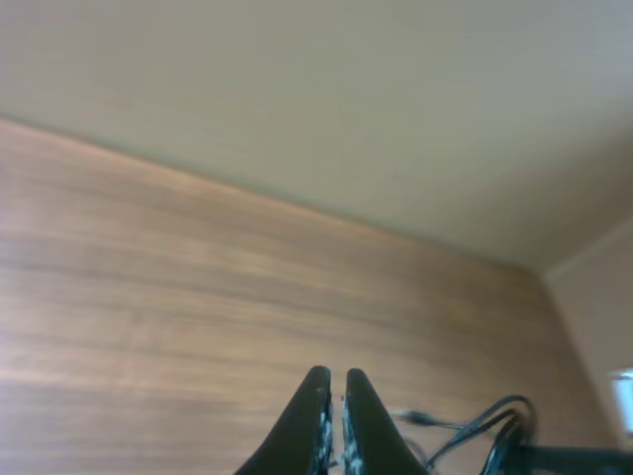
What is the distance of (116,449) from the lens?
469 mm

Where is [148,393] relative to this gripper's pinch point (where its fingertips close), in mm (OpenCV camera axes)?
(-204, 152, 422)

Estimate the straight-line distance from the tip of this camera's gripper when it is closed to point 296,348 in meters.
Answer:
0.565

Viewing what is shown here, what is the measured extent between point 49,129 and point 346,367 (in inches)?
23.29

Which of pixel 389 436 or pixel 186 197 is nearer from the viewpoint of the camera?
pixel 389 436

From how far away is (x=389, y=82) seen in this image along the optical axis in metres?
0.652

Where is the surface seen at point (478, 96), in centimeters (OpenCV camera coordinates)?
(26.3, -22.9, 68.0)

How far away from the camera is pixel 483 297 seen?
3.062 ft

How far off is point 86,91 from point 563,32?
705 mm

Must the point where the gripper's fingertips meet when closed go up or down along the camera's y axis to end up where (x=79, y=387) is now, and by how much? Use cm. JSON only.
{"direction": "down", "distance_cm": 13.3}

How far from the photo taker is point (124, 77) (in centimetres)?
62.9

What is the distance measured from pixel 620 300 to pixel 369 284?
23.92 inches

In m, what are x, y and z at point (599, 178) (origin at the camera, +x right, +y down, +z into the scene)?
(0.581, -0.120, 0.838)

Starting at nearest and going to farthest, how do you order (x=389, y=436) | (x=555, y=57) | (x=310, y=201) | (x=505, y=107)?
(x=389, y=436) → (x=555, y=57) → (x=505, y=107) → (x=310, y=201)

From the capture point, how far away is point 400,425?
64.1cm

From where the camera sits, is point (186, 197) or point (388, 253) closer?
point (186, 197)

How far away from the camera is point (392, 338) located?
740mm

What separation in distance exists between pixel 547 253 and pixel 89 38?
1037 millimetres

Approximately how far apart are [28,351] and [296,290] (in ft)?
1.191

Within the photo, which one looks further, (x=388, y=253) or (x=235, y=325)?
(x=388, y=253)

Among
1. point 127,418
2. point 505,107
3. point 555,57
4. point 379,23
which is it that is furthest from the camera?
point 505,107

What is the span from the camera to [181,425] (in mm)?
511

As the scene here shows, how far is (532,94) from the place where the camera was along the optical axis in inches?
26.76

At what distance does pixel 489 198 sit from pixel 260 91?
51.1 centimetres

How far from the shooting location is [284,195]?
827 mm

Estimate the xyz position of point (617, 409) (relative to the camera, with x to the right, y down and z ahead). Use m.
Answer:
(0.654, 0.374, 0.880)

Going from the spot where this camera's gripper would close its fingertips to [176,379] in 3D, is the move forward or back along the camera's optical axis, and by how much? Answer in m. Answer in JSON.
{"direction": "forward", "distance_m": 0.446}
